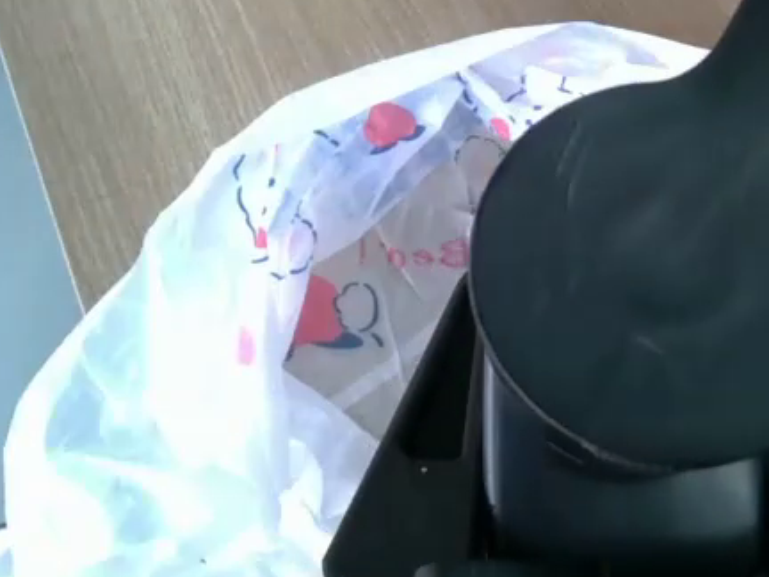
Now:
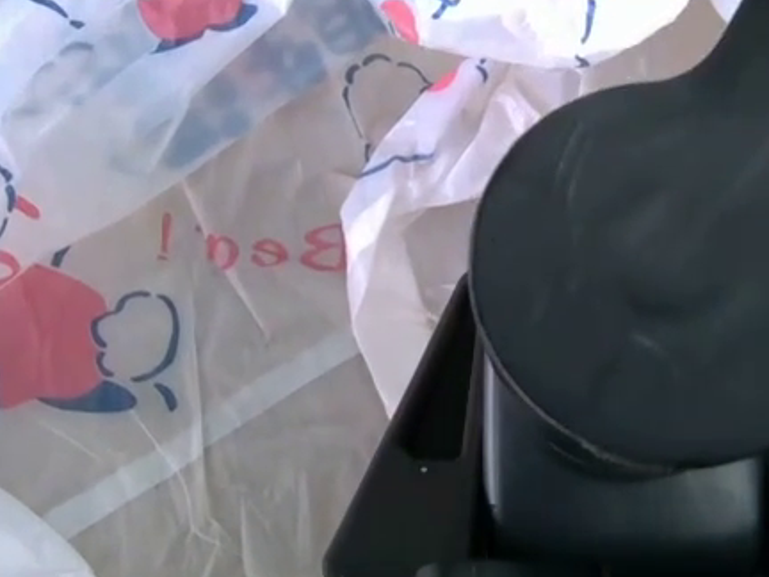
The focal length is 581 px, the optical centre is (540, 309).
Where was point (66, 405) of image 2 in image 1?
[327, 344]
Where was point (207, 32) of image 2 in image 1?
[399, 142]
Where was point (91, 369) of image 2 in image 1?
[336, 325]
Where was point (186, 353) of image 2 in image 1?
[383, 316]
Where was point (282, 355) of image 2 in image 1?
[437, 314]
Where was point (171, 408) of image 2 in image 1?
[381, 346]
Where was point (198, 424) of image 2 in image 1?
[396, 354]
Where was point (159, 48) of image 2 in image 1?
[373, 152]
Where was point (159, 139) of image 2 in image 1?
[368, 199]
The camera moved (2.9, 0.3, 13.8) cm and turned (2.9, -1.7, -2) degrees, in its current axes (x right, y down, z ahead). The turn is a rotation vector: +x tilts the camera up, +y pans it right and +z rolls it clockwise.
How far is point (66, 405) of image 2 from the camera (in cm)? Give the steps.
Match in image 1: (327, 344)
Lens distortion: small
Without the rotation = (327, 344) rotated by (-2.9, 1.7, 2) degrees = (344, 366)
Shift in x = 344 - 66 = 278 px
Pixels from centre = 344 - 540 = -196 px
Depth = (focal length * move right - pixels from centre * move ahead) / shift = (581 * 2.9 - (-196) * 13.8) / 278 = (1684.9 - (-2704.8)) / 278 = 4389.7 / 278 = 15.8 cm
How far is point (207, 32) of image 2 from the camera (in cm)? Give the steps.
Match in image 1: (399, 142)
Lens distortion: small
Without the rotation = (399, 142) rotated by (-2.9, 1.7, 2) degrees = (424, 170)
Shift in x = 424 - 207 = 217 px
Pixels from centre = 424 - 540 = -116 px
Depth = (focal length * move right - pixels from centre * move ahead) / shift = (581 * 2.9 - (-116) * 13.8) / 217 = (1684.9 - (-1600.8)) / 217 = 3285.7 / 217 = 15.1 cm
